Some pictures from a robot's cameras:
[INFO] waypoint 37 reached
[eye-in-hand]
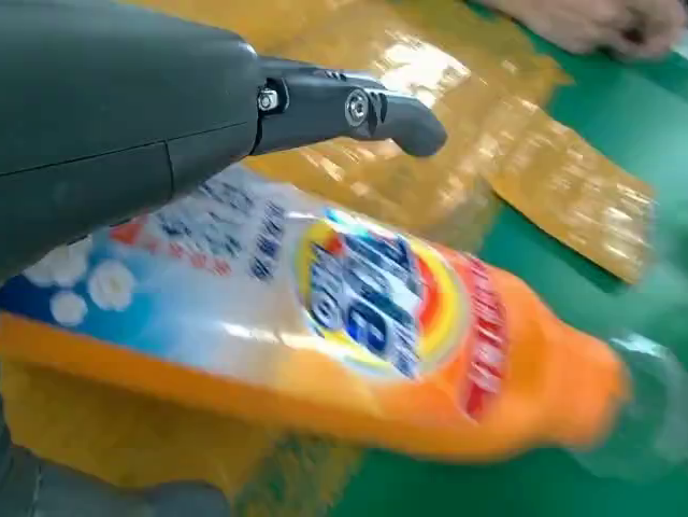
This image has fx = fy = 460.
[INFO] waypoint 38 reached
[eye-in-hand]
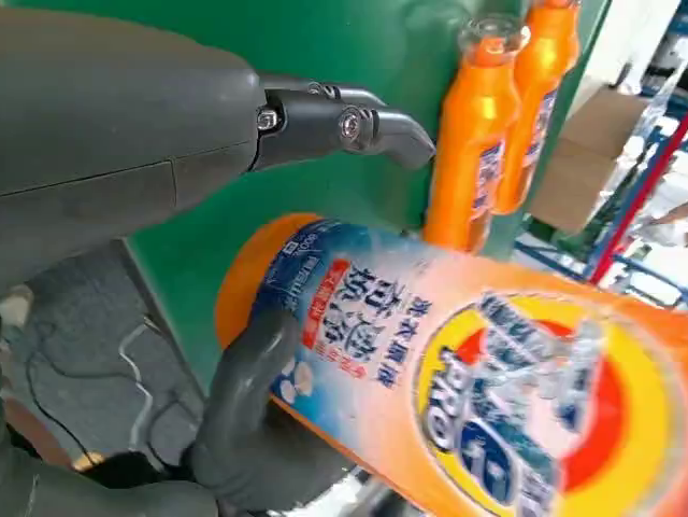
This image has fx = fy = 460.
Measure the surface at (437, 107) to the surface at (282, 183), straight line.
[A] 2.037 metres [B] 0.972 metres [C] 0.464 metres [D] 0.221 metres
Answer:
D
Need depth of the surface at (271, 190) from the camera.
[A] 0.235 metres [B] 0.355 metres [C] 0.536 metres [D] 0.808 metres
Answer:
B
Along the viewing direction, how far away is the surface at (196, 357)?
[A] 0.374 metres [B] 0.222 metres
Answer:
A
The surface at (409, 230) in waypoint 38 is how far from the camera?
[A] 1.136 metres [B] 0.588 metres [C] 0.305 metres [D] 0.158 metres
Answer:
B
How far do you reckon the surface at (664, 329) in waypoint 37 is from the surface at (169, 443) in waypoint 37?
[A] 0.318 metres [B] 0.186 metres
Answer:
A
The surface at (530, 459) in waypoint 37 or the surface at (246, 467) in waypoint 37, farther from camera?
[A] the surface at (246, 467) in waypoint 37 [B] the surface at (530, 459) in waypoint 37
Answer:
B
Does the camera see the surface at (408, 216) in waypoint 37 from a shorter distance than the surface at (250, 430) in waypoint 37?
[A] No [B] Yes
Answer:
A
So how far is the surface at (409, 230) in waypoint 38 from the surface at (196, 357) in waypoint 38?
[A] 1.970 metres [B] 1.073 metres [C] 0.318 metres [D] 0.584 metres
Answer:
C
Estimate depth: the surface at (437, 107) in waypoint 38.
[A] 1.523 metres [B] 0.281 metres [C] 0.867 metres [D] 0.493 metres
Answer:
D
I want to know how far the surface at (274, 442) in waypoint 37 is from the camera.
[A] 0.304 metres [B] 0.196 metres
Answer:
B
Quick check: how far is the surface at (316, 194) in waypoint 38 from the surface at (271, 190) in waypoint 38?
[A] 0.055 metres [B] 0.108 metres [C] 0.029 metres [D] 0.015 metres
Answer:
A
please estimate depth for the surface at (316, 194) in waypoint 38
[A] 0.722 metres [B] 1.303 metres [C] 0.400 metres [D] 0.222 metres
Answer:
C
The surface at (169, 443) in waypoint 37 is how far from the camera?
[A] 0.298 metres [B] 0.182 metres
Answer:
B
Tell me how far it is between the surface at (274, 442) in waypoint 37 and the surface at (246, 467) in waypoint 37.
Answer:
0.016 metres
